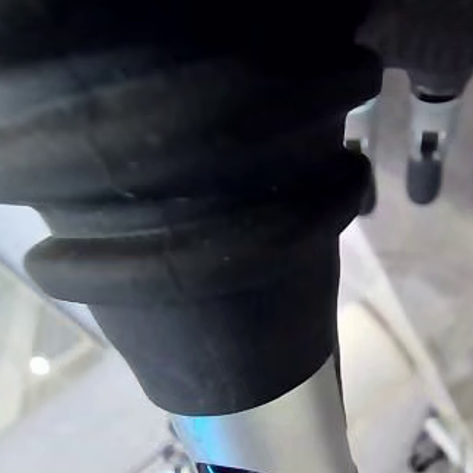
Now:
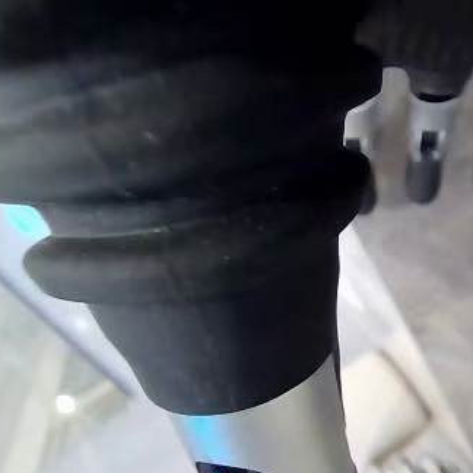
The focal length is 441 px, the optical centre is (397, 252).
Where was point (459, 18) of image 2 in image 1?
on the gripper
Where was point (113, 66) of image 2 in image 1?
on the gripper
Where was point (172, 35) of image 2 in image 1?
on the gripper
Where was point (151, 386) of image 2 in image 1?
on the gripper
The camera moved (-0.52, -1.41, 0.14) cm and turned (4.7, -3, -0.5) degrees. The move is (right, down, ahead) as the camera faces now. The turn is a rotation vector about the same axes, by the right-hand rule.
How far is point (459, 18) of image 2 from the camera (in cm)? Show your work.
Same point in image 1: it moves with the camera, so can't triangulate
Depth ≈ 7.7 cm
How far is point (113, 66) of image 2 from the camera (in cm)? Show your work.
Same point in image 1: it moves with the camera, so can't triangulate
Depth ≈ 4.6 cm
